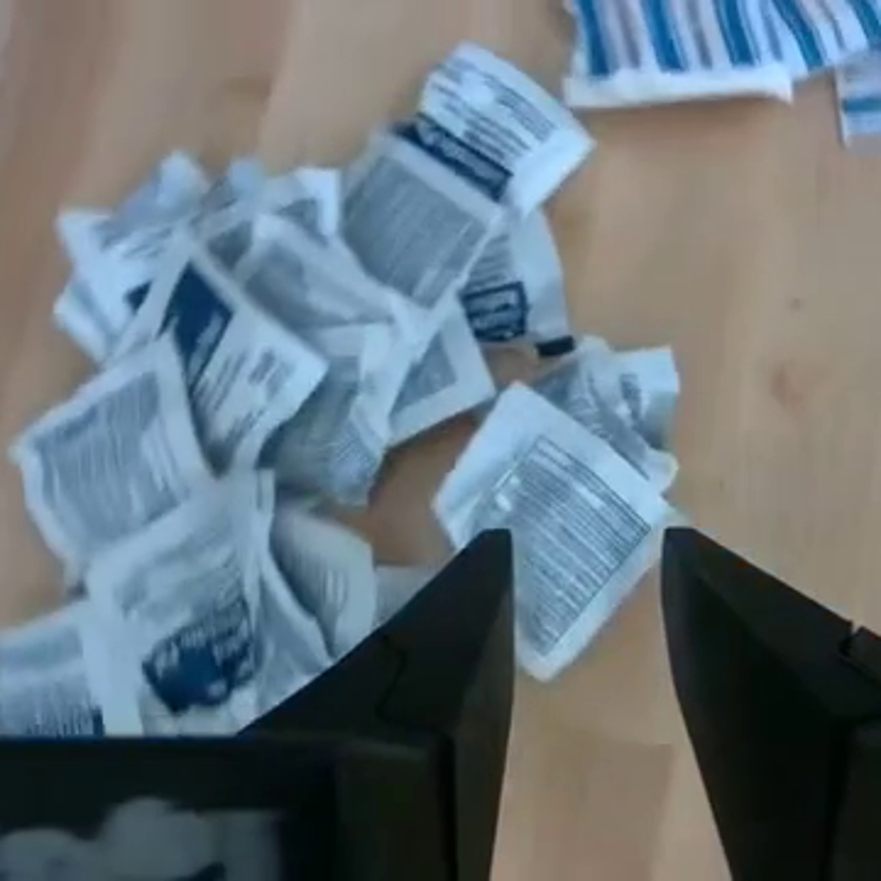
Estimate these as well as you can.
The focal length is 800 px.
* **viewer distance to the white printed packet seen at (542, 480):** 17.3 cm
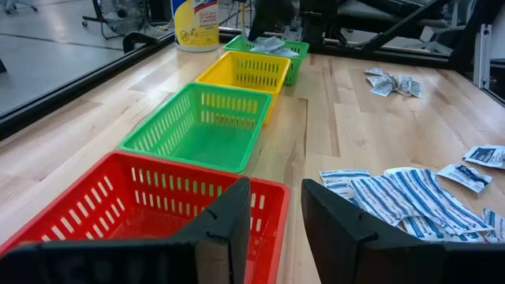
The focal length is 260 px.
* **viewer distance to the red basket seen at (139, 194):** 25.4 cm
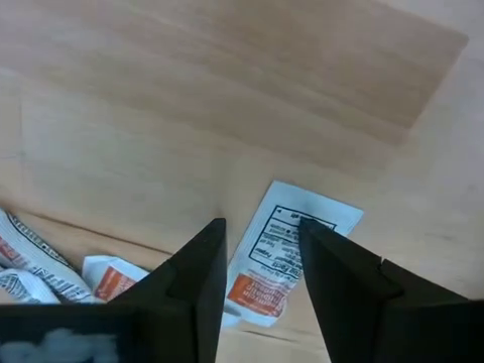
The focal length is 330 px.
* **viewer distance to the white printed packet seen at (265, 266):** 12.0 cm
